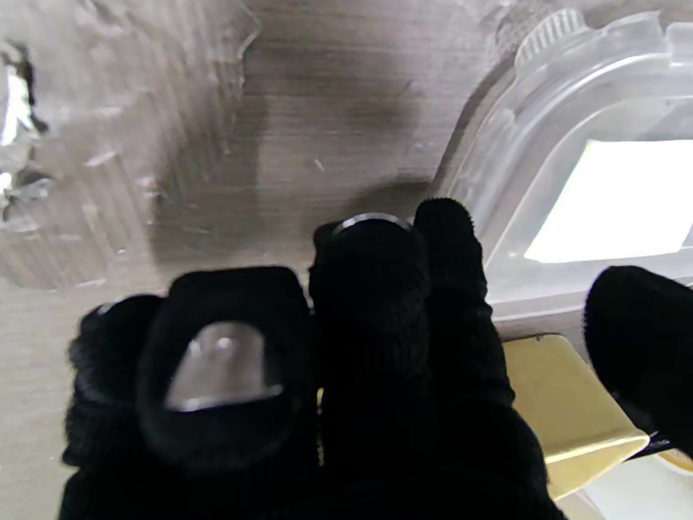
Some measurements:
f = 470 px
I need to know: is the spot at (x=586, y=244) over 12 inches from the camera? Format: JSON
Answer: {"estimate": false}
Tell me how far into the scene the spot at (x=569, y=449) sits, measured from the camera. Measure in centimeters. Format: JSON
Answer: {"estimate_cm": 20}
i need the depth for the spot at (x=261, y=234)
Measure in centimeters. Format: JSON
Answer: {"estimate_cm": 13}
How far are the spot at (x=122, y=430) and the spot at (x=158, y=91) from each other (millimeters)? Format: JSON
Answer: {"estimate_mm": 65}
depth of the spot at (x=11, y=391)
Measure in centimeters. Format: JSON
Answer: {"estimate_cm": 15}
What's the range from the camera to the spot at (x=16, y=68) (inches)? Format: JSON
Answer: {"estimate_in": 3}
